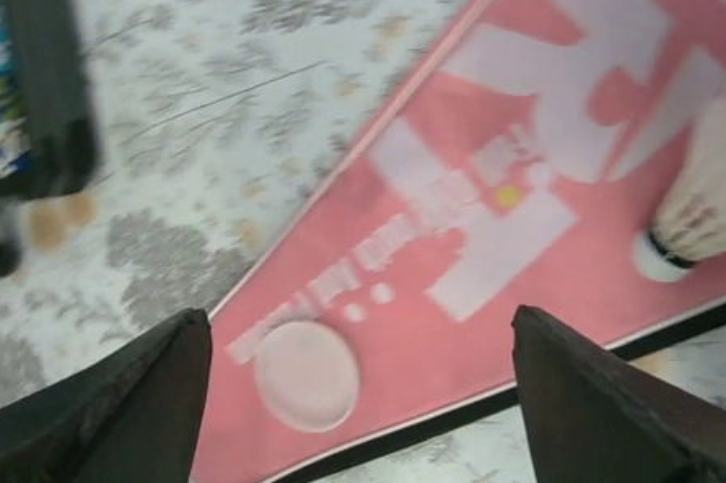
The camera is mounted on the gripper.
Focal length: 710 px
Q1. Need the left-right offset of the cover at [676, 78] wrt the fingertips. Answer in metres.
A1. 0.136 to the right

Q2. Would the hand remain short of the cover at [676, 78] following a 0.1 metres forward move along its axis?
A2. Yep

